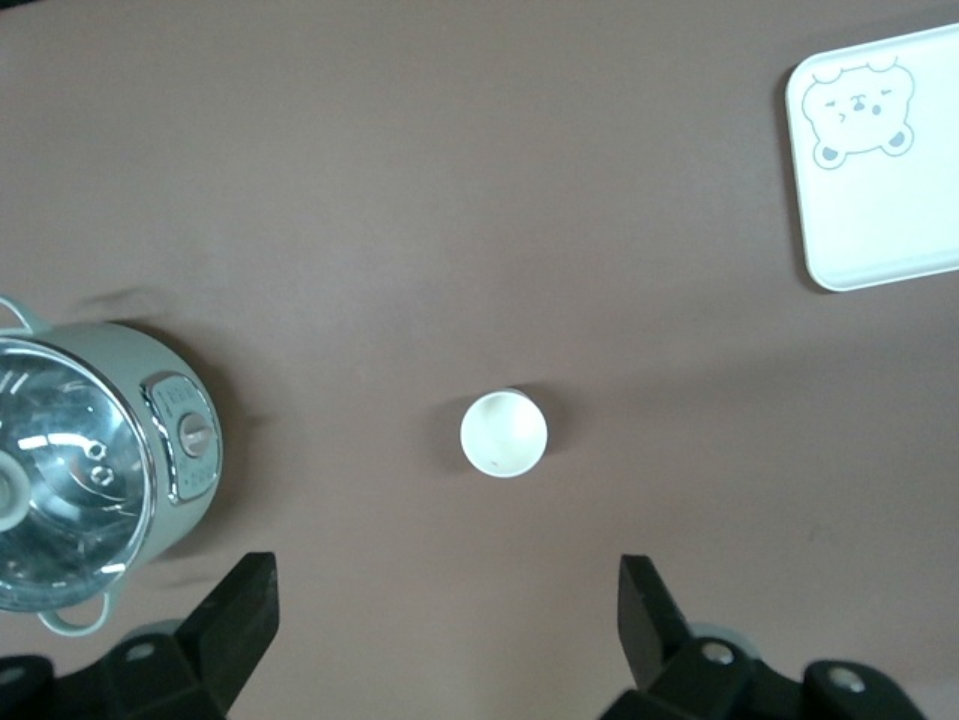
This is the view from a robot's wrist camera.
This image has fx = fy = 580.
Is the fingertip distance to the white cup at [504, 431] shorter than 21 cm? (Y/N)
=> N
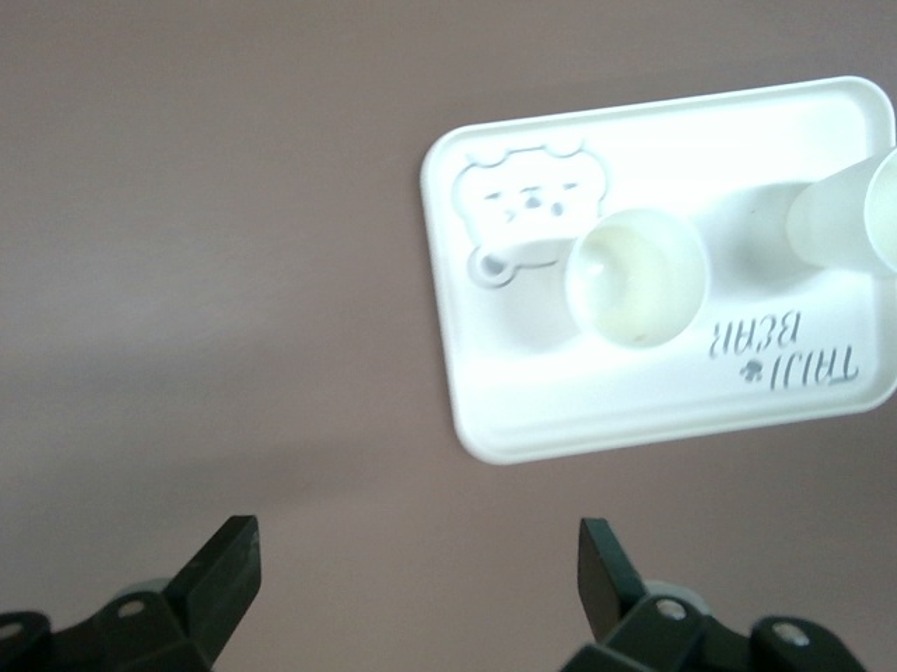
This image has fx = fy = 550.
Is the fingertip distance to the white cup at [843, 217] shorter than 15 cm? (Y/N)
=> N
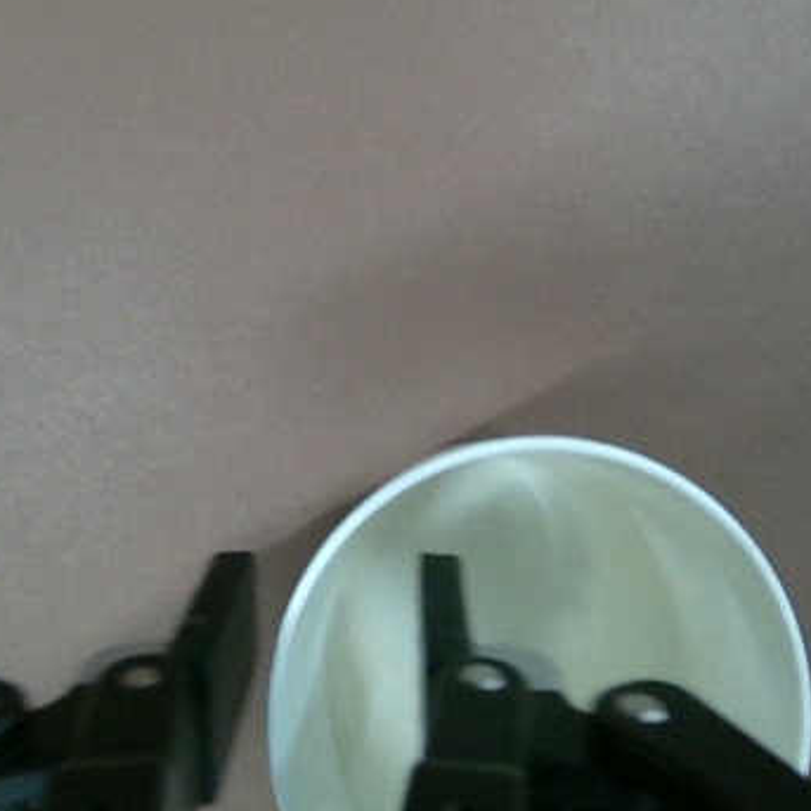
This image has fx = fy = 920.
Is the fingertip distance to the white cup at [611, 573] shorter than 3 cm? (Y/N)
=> N
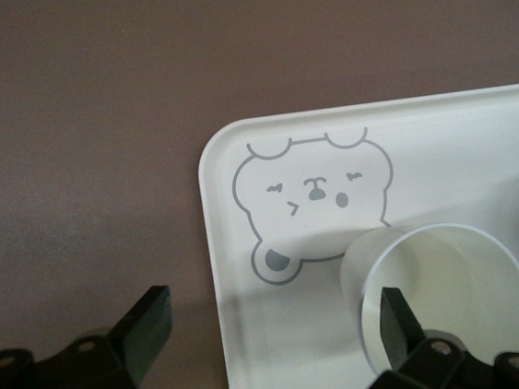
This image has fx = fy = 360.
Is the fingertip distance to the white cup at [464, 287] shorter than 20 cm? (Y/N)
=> Y
